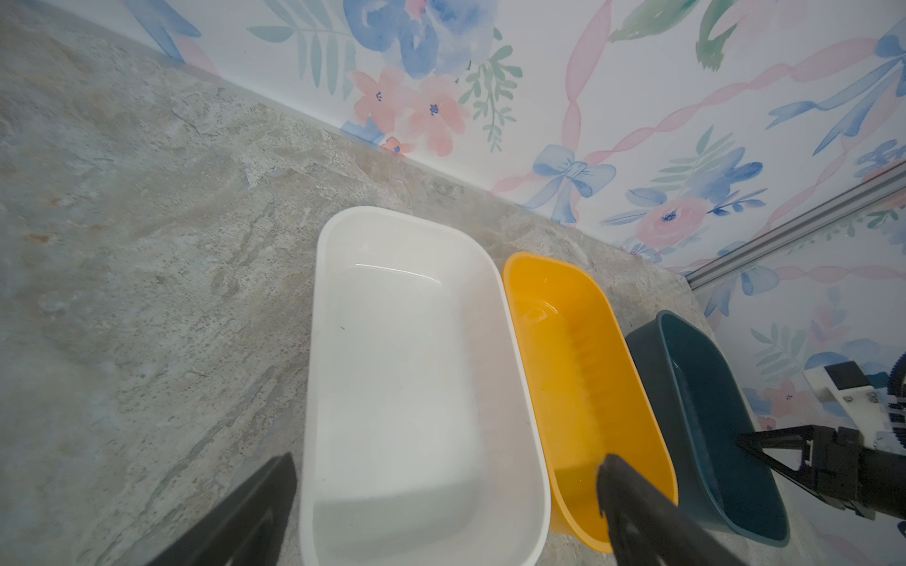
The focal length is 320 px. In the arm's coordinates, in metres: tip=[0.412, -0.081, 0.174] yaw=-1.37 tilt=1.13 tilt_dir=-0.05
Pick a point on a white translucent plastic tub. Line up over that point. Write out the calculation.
White translucent plastic tub: at (426, 488)
Going straight down, the gripper lands at: (329, 503)
Error right in the picture ≈ 0.069 m
Error up in the picture ≈ 0.009 m
Picture right, in the arm's axes = (cos(yaw), sin(yaw)) = (cos(-1.37), sin(-1.37)) = (0.199, -0.980)
Picture up, in the arm's axes = (-sin(yaw), cos(yaw)) = (0.980, 0.199)
Move = error right × picture right + error up × picture up = 0.069 × (0.199, -0.980) + 0.009 × (0.980, 0.199) = (0.023, -0.066) m
New position = tip + move = (0.412, -0.081) + (0.023, -0.066) = (0.435, -0.147) m
Distance to move = √(0.023² + (-0.066)²) = 0.070 m
Already lined up (within 0.02 m)? 0.070 ≥ 0.02, so no
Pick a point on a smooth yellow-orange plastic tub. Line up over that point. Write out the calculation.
Smooth yellow-orange plastic tub: at (590, 402)
Going straight down, the gripper lands at: (329, 503)
Error right in the picture ≈ 0.269 m
Error up in the picture ≈ 0.093 m
Picture right, in the arm's axes = (cos(yaw), sin(yaw)) = (cos(-1.37), sin(-1.37)) = (0.199, -0.980)
Picture up, in the arm's axes = (-sin(yaw), cos(yaw)) = (0.980, 0.199)
Move = error right × picture right + error up × picture up = 0.269 × (0.199, -0.980) + 0.093 × (0.980, 0.199) = (0.145, -0.245) m
New position = tip + move = (0.412, -0.081) + (0.145, -0.245) = (0.557, -0.326) m
Distance to move = √(0.145² + (-0.245)²) = 0.285 m
Already lined up (within 0.02 m)? 0.285 ≥ 0.02, so no
